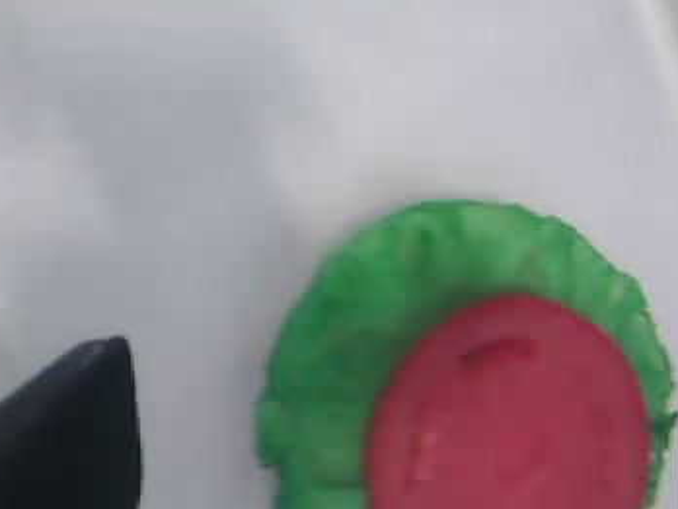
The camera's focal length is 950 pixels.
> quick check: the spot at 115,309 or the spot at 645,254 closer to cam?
the spot at 115,309
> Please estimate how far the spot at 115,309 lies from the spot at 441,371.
3.4 inches
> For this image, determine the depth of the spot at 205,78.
9.9 inches
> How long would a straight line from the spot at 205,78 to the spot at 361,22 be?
1.8 inches
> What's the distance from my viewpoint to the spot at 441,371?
8.8 inches
